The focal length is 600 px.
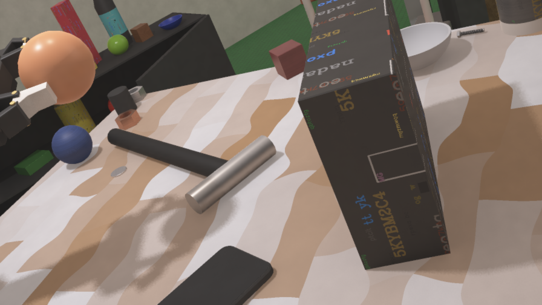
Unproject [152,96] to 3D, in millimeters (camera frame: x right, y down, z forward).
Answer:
(-202, -95, 1013)

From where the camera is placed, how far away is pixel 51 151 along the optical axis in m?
1.795

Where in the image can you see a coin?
(118,171)

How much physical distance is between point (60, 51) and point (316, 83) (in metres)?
0.247

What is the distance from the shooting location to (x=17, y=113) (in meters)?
0.500

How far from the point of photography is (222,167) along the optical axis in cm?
63.2

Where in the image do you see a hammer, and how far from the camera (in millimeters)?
(200, 164), 670 millimeters

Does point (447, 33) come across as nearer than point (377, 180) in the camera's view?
No

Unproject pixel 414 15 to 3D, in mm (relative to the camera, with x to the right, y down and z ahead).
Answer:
(592, -564, 2453)

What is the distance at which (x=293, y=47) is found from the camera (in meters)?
0.833

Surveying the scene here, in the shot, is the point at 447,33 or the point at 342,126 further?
the point at 447,33

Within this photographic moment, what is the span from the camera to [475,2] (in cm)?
258.2

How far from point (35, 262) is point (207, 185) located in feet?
0.735

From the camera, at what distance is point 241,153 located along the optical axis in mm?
645

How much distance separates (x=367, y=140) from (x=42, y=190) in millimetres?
592

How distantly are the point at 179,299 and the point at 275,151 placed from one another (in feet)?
0.716

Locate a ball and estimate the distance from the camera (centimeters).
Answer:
(72, 144), 84.2 centimeters

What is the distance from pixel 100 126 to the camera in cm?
98.4

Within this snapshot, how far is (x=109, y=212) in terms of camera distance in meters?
0.704

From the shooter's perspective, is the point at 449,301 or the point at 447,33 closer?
the point at 449,301

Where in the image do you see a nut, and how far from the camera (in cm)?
[127, 119], 91.6 cm
